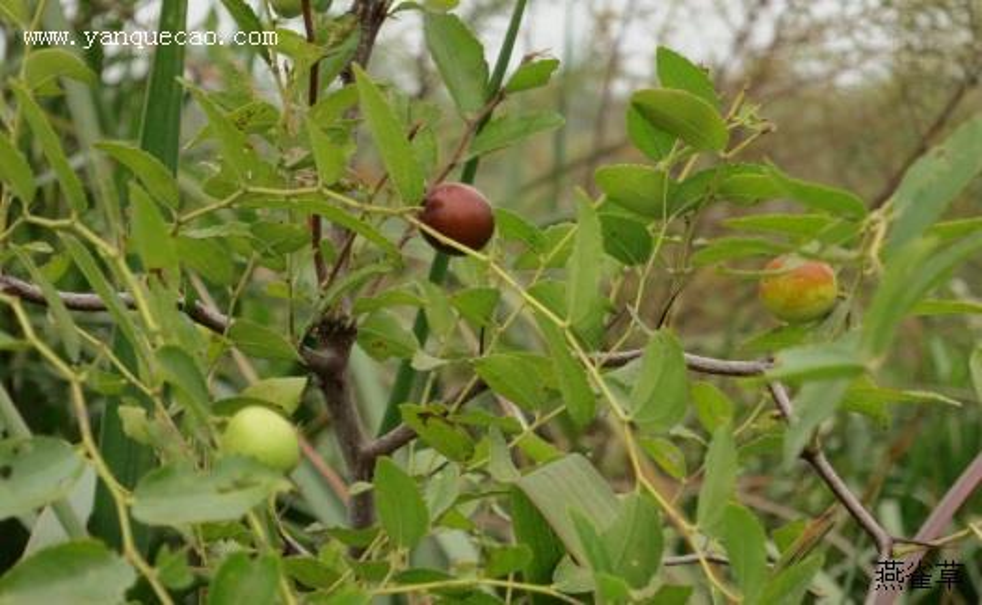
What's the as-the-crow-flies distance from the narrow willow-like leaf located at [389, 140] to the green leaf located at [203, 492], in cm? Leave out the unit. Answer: 14.1
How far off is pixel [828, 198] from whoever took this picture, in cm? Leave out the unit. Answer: 53.4
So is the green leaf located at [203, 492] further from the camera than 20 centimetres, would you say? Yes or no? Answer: Yes.
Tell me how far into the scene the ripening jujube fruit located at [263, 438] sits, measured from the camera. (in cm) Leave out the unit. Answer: 51.3
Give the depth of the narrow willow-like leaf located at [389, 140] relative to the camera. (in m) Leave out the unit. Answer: 0.591
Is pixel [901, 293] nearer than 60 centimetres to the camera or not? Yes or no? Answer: Yes.
